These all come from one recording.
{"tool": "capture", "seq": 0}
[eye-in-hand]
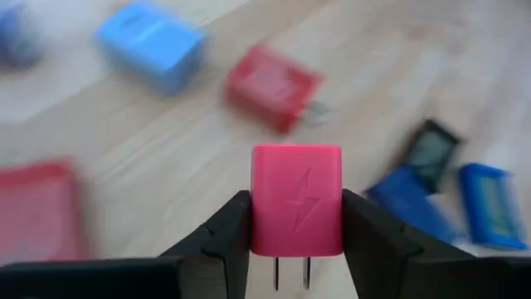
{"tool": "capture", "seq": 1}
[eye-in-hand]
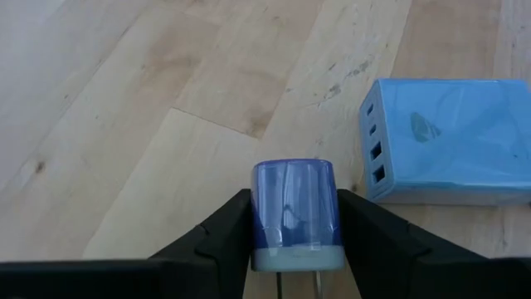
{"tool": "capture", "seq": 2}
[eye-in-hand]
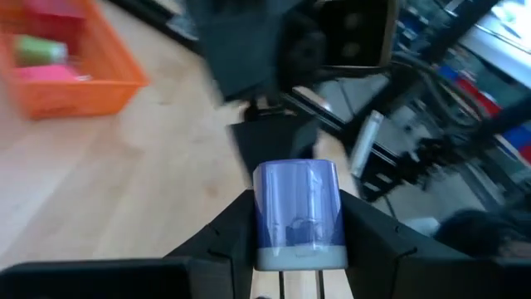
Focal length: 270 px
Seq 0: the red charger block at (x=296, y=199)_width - 3.0 centimeters
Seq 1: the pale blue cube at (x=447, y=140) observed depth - 8.7 centimeters
